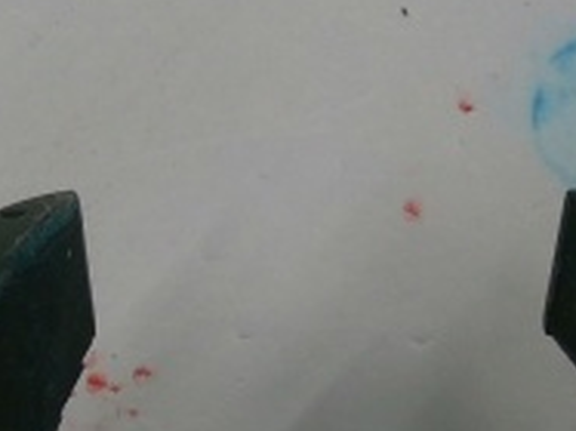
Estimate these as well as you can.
Q1. The spot at (229, 53): more than 9 centimetres from the lens or not?
A1. yes

Q2. The spot at (568, 318): more than 6 centimetres from the lens or not?
A2. yes

Q3. The spot at (63, 50): more than 30 centimetres from the lens or not?
A3. no

